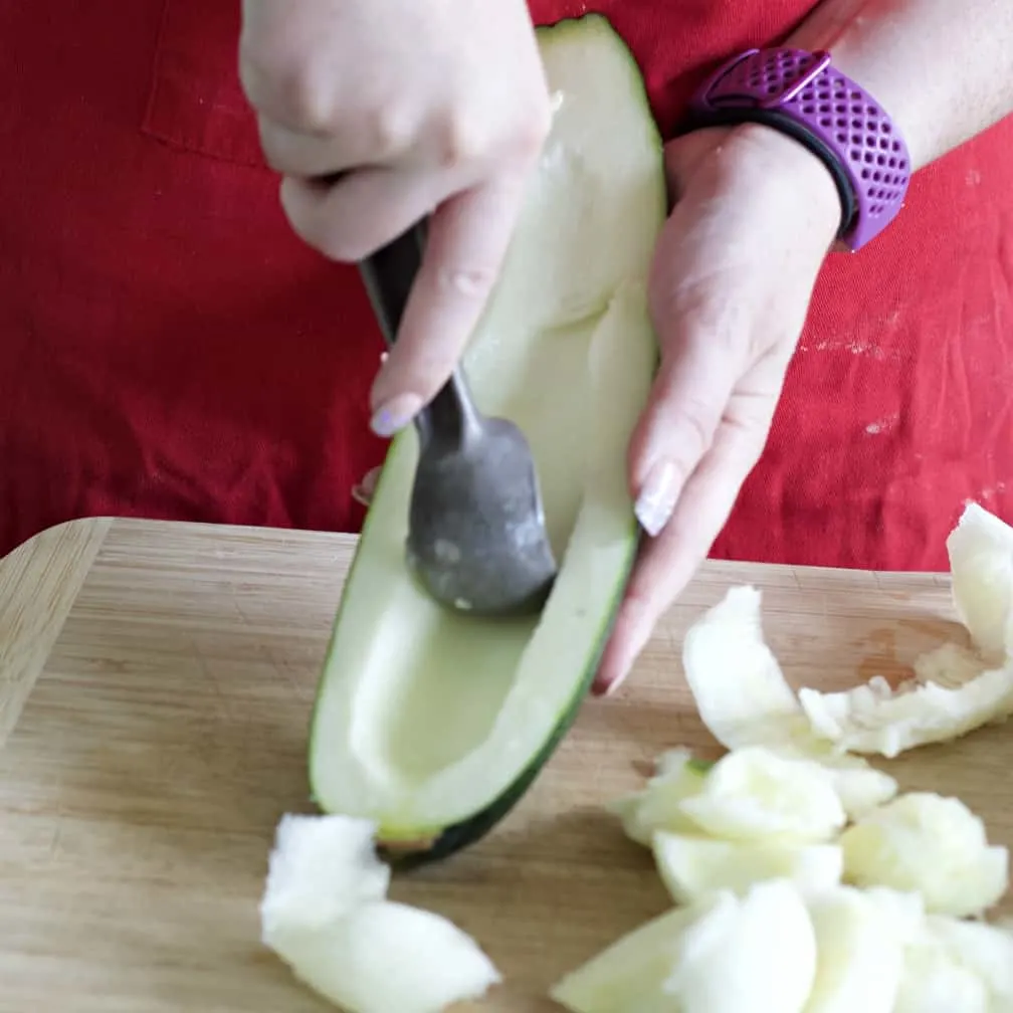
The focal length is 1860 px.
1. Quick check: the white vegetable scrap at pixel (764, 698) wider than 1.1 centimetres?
yep
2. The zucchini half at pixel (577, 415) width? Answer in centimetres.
7.4 centimetres
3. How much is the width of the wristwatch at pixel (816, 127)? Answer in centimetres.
2.4 centimetres
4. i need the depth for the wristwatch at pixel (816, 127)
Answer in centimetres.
55.8 centimetres
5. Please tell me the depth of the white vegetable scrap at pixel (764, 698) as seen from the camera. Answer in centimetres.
54.1 centimetres
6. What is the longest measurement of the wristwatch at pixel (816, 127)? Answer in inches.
2.6 inches
